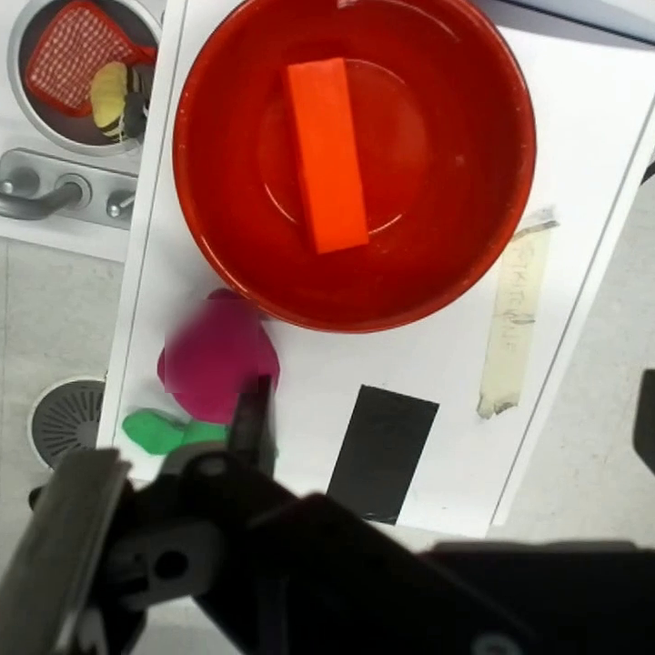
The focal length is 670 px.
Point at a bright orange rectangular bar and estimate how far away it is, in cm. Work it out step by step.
Location: (328, 183)
Edge pixels: (313, 62), (339, 249)
Size in pixels = sqrt((339 - 313)^2 + (249 - 62)^2) = 189 px
Physical size: about 8.9 cm
Distance = focal length * physical size / size in pixels = 670 * 8.9 / 189 = 31.6 cm
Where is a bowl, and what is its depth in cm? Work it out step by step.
Location: (442, 112)
Edge pixels: (174, 166), (532, 166)
Size in pixels = 532 - 174 = 358 px
Physical size: about 15.7 cm
Distance = focal length * physical size / size in pixels = 670 * 15.7 / 358 = 29.4 cm
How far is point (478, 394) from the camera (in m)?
0.39
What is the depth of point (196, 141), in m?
0.29
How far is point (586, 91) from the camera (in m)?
0.34
